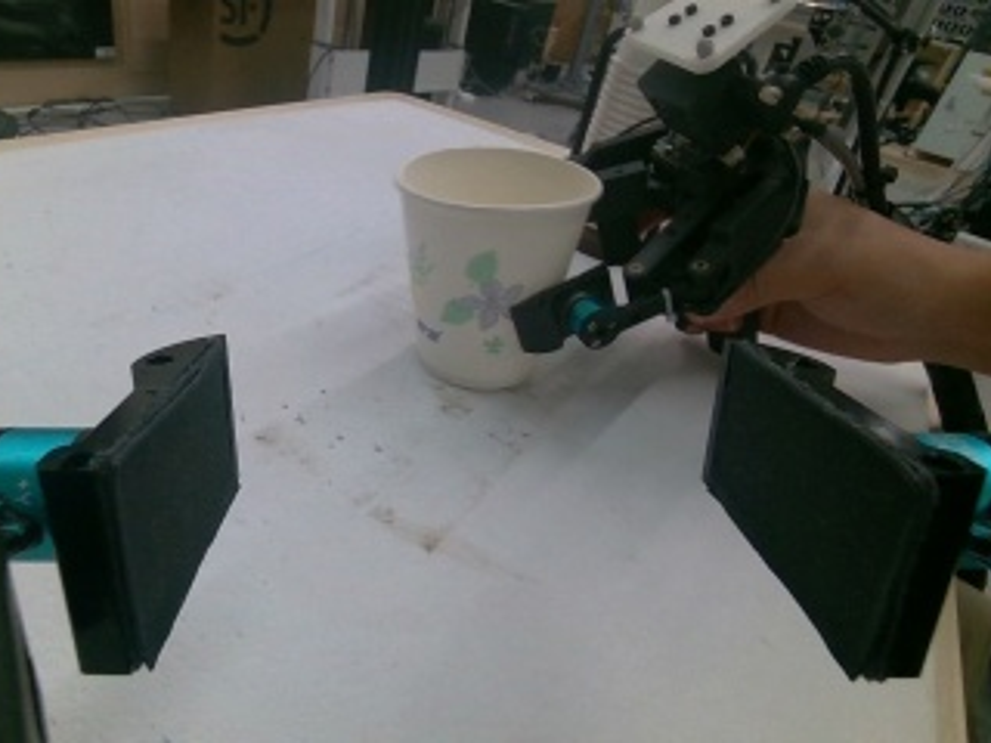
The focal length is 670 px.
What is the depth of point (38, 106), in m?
2.52
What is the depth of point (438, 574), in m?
0.20
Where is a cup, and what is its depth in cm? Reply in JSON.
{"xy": [481, 255], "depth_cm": 24.5}
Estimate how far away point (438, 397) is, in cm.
27.2
